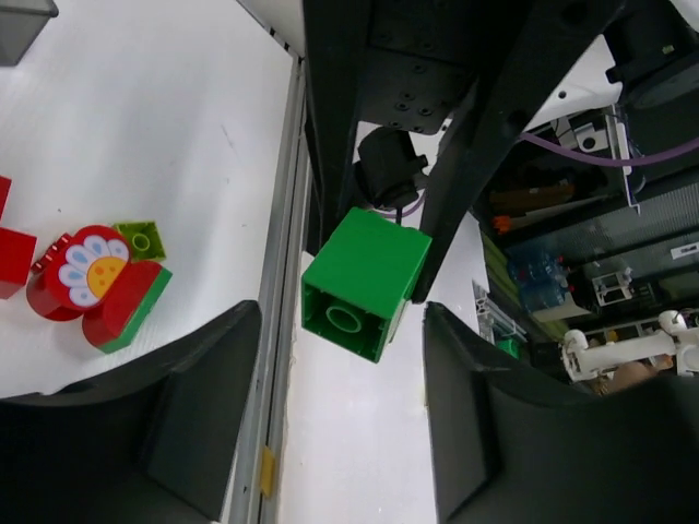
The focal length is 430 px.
Which has more distance from the camera: pixel (x=570, y=64) or pixel (x=198, y=269)?
A) pixel (x=198, y=269) B) pixel (x=570, y=64)
A
What is the distance between the camera and pixel (x=379, y=56)?
A) 50.9 centimetres B) 27.9 centimetres C) 15.3 centimetres
C
How far into the scene is pixel (x=308, y=257), counting from the camera?
A) 83.6 centimetres B) 49.4 centimetres
B
Which is closer to where the photo was taken from, pixel (x=409, y=391) or pixel (x=594, y=234)?
A) pixel (x=594, y=234) B) pixel (x=409, y=391)
B
Camera distance of pixel (x=470, y=190)?
A) 8.1 centimetres B) 15.1 centimetres
B
how far between pixel (x=308, y=257) and pixel (x=198, y=269)
A) 14.6 centimetres B) 3.2 centimetres C) 6.8 centimetres
A
